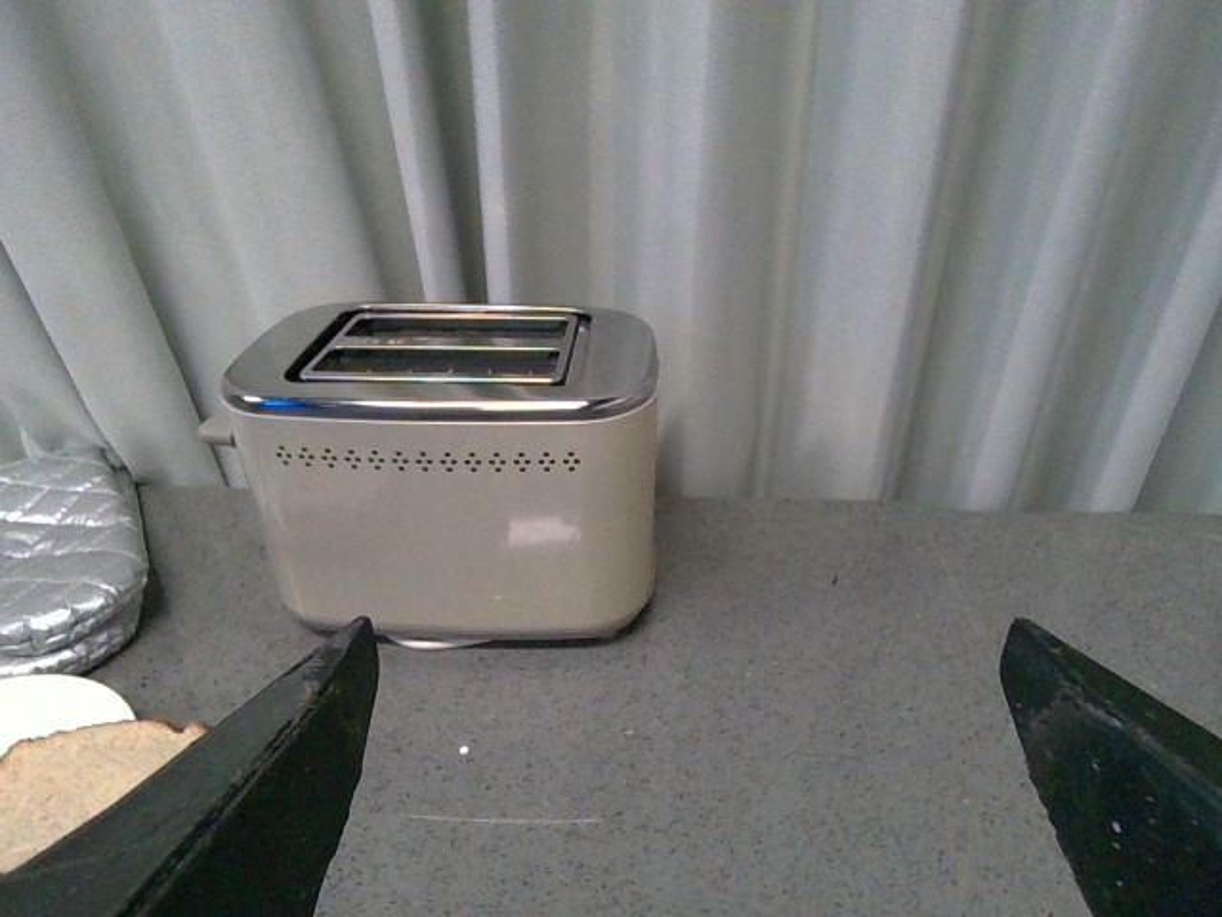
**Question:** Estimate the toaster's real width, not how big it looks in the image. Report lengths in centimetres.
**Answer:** 23.5 cm

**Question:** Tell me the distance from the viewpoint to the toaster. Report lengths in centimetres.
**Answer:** 42.2 cm

